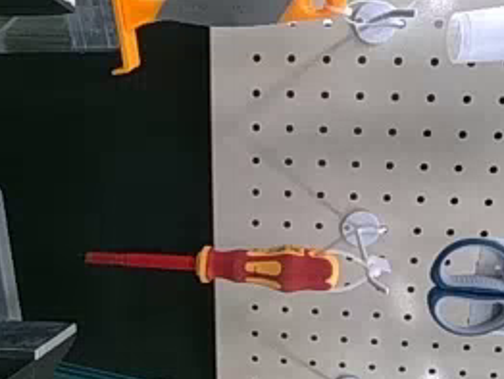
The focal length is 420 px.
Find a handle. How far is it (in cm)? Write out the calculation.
Position in the image: (289, 268)
Edge pixels: (197, 269), (337, 269)
Size in the image = 337 - 197 = 140 px
True size ≈ 9.8 cm
Distance from the camera = focal length × true size / size in the image = 420 × 9.8 / 140 = 29.4 cm
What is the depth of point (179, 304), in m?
0.431
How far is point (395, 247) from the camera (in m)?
0.378
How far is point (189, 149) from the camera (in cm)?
38.1
